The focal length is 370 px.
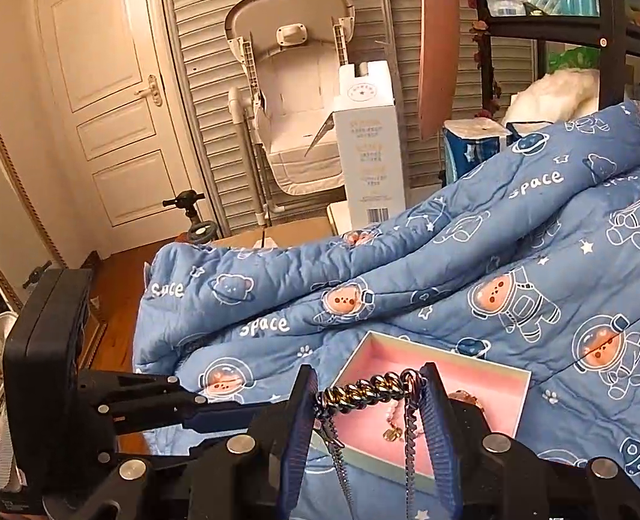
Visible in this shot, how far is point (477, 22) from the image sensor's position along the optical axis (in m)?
0.759

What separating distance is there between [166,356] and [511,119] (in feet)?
2.564

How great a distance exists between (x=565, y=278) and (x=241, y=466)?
1.238ft

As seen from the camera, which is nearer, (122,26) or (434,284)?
(434,284)

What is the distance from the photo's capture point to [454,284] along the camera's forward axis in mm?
454

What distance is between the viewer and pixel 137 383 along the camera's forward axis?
211 mm

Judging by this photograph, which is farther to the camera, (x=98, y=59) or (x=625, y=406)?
(x=98, y=59)

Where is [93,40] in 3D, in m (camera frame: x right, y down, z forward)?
(-1.414, -1.324, 1.632)

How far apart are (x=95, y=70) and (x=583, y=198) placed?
244.1 centimetres

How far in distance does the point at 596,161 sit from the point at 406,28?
1272mm

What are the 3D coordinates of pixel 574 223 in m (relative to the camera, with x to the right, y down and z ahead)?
(0.309, -0.049, 0.373)

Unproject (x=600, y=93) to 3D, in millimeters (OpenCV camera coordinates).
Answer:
(481, -306, 463)

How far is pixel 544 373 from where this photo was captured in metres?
0.358

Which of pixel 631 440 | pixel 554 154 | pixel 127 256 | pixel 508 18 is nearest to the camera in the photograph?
pixel 631 440

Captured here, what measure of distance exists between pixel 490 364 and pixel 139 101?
224.1cm

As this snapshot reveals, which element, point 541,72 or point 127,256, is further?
point 127,256

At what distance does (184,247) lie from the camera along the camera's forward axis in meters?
0.538

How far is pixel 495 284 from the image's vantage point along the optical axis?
39.8 centimetres

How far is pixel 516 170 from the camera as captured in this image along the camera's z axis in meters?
0.459

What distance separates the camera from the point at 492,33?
0.761 metres

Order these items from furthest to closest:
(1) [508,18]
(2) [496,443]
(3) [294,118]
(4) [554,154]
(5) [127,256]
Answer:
1. (5) [127,256]
2. (3) [294,118]
3. (1) [508,18]
4. (4) [554,154]
5. (2) [496,443]

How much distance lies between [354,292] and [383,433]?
0.620 ft

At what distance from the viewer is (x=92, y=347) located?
4.928 feet
